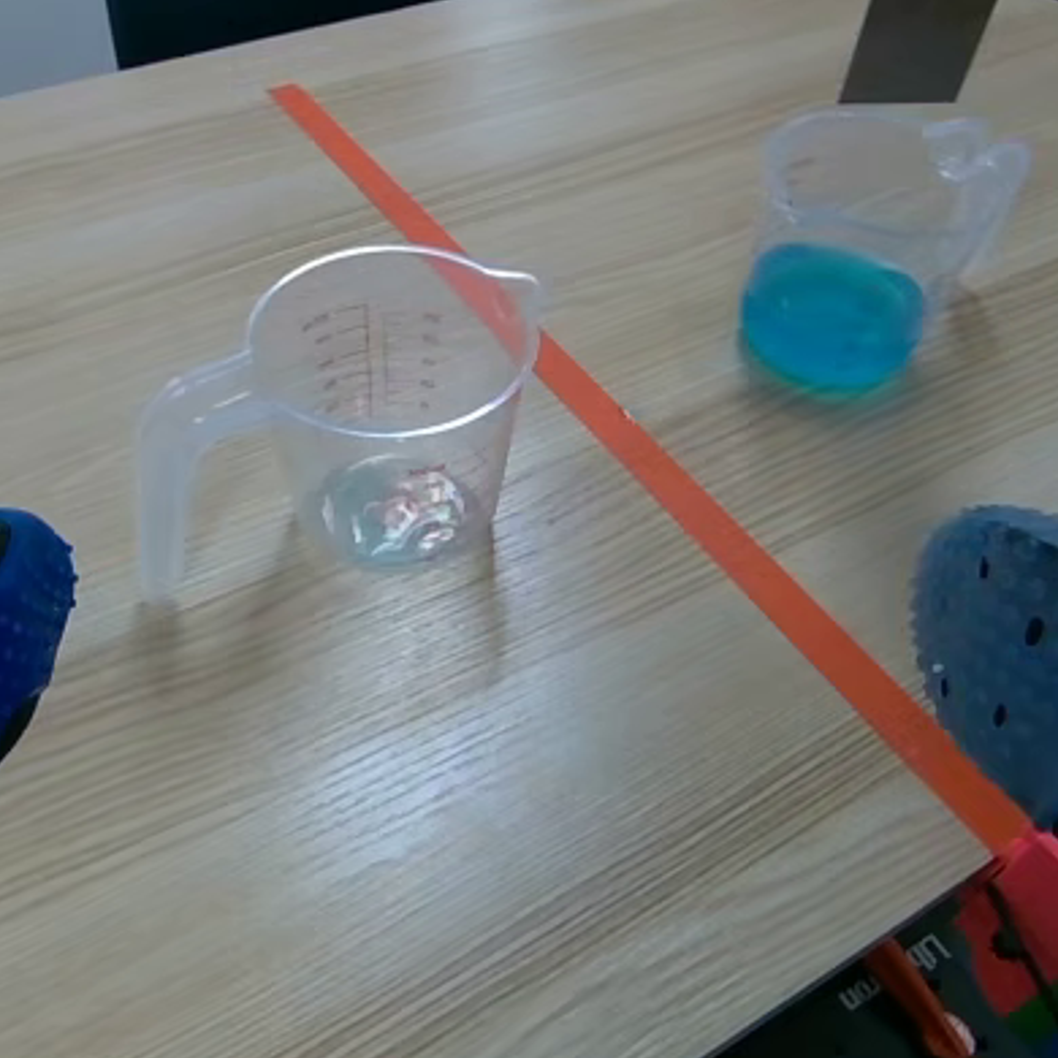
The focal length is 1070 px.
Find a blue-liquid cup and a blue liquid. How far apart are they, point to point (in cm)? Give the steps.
Blue-liquid cup: pixel (893, 204), depth ~ 46.3 cm
Blue liquid: pixel (831, 316), depth ~ 43.2 cm
Offset across the image ~ 6.8 cm
Depth offset = 46.3 - 43.2 = 3.1 cm
Distance = sqrt(offset across the image**2 + depth offset**2) = sqrt(6.8**2 + 3.1**2) = 7.5 cm
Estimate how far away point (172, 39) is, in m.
0.71
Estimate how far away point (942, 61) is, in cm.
36.6
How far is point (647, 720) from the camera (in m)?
0.35
